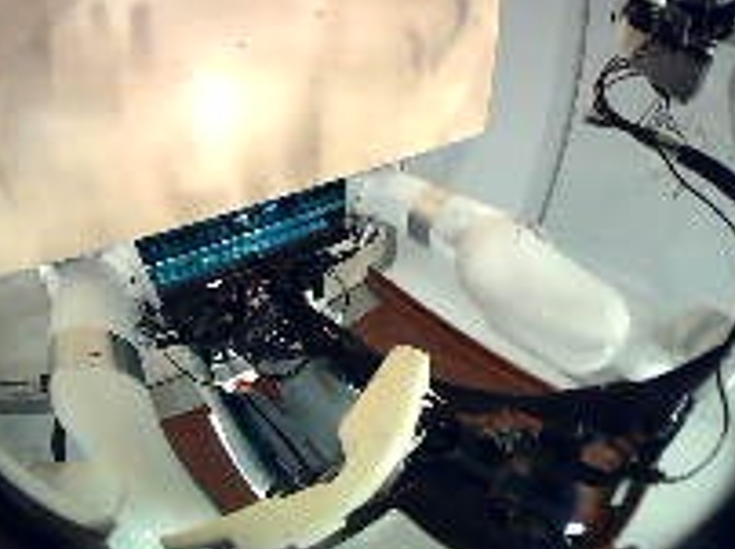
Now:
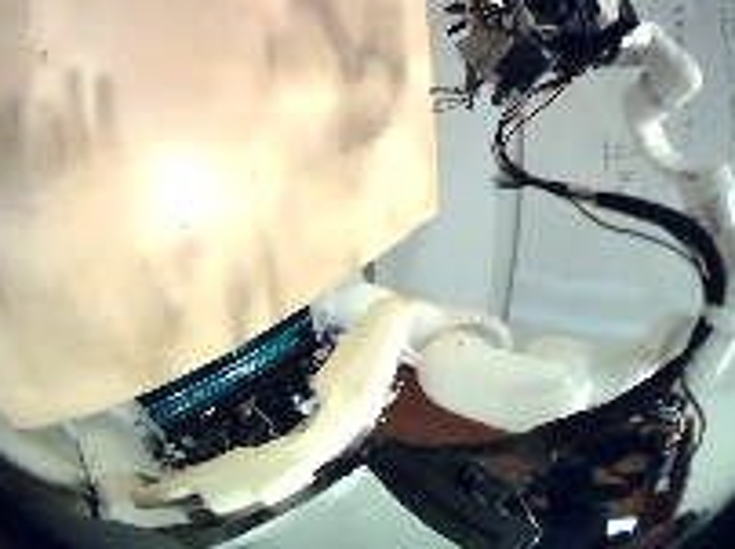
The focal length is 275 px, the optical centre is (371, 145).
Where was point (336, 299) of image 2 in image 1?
[374, 181]
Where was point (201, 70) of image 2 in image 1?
out of view
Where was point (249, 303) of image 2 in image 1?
[290, 154]
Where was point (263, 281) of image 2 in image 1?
[309, 135]
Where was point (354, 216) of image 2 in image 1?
[409, 101]
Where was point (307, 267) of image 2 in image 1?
[355, 141]
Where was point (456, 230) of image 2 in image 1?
[492, 174]
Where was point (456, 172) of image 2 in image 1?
[505, 113]
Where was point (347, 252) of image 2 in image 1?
[395, 137]
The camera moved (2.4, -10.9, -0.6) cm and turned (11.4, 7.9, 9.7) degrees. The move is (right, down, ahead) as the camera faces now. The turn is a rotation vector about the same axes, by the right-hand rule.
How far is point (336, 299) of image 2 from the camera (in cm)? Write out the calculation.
In image 1: (374, 181)
Lens distortion: too large to triangulate
Estimated depth ≈ 44.4 cm
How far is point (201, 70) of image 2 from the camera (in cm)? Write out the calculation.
In image 1: out of view, so can't triangulate
Estimated depth ≈ 26.1 cm
